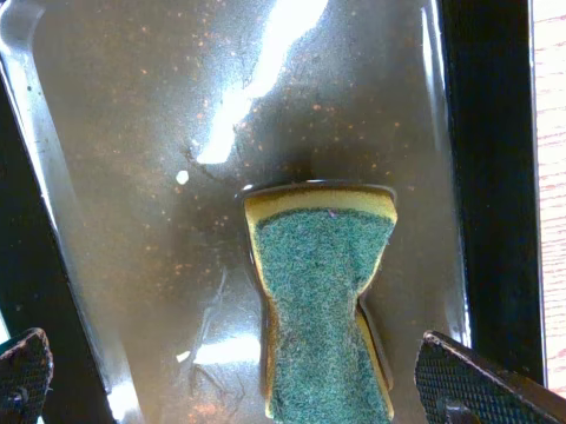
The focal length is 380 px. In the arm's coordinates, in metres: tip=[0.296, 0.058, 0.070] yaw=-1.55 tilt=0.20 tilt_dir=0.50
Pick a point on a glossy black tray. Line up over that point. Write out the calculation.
Glossy black tray: pixel (129, 177)
Spot straight below the gripper: (247, 250)
Offset right in the image ≈ -0.051 m
Offset up in the image ≈ 0.030 m
Image right, in the arm's axes = (cos(yaw), sin(yaw)) = (cos(-1.55), sin(-1.55)) = (0.021, -1.000)
Image up, in the arm's axes = (-sin(yaw), cos(yaw)) = (1.000, 0.021)
Move = offset right × image right + offset up × image up = -0.051 × (0.021, -1.000) + 0.030 × (1.000, 0.021) = (0.029, 0.052) m
Target = tip + move = (0.296, 0.058) + (0.029, 0.052) = (0.325, 0.110) m
Length of the move = √(0.029² + 0.052²) = 0.060 m
Lined up before the move (within 0.02 m)? 0.060 ≥ 0.02, so no
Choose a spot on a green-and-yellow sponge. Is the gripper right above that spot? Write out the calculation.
Green-and-yellow sponge: pixel (321, 293)
Spot straight below the gripper: (247, 250)
Offset right in the image ≈ 0.030 m
Offset up in the image ≈ -0.011 m
Image right, in the arm's axes = (cos(yaw), sin(yaw)) = (cos(-1.55), sin(-1.55)) = (0.021, -1.000)
Image up, in the arm's axes = (-sin(yaw), cos(yaw)) = (1.000, 0.021)
Move = offset right × image right + offset up × image up = 0.030 × (0.021, -1.000) + (-0.011) × (1.000, 0.021) = (-0.010, -0.030) m
Target = tip + move = (0.296, 0.058) + (-0.010, -0.030) = (0.286, 0.028) m
Length of the move = √((-0.010)² + (-0.030)²) = 0.032 m
Lined up (within 0.02 m)? 0.032 ≥ 0.02, so no
